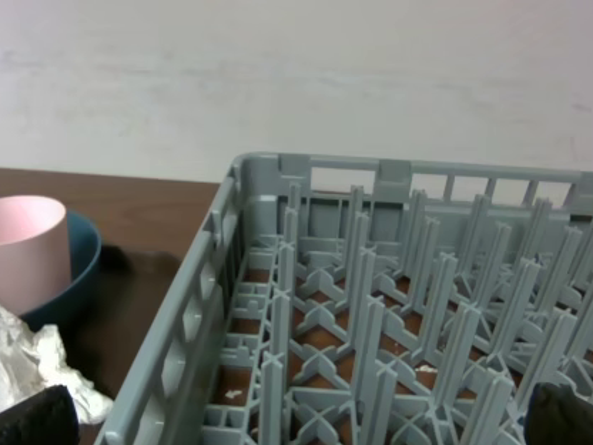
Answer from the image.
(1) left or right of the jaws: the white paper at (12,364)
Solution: left
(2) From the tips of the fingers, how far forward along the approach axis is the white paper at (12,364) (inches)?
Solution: 5.8 in
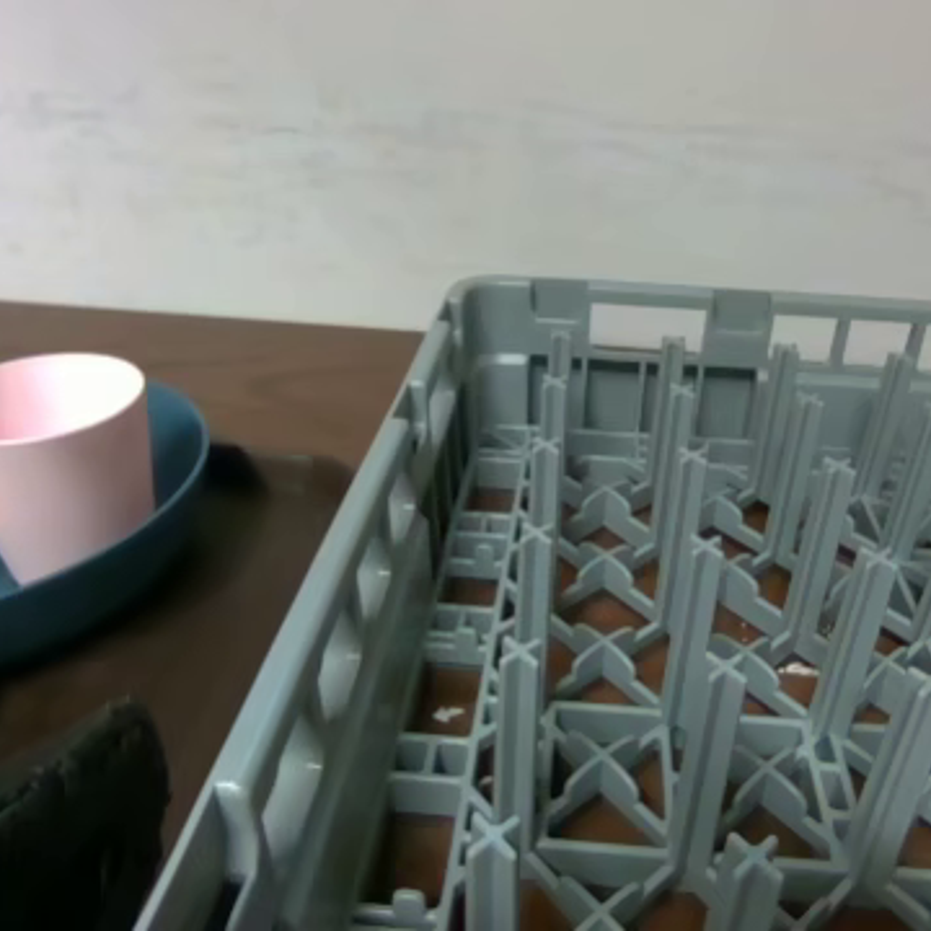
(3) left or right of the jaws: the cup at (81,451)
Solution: left
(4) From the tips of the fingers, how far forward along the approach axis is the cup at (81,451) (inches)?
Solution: 8.2 in
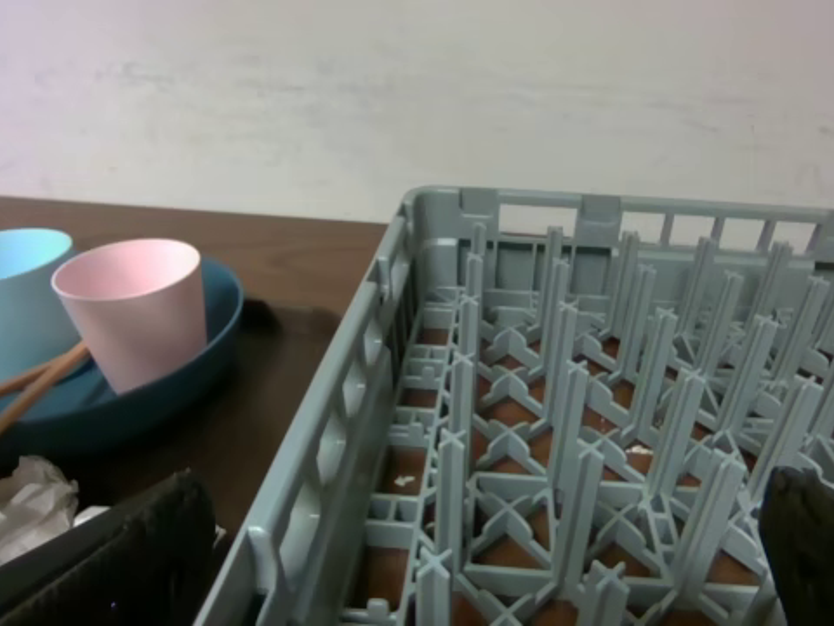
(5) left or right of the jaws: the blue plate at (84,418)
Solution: left
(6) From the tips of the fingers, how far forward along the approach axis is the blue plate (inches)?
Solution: 6.3 in
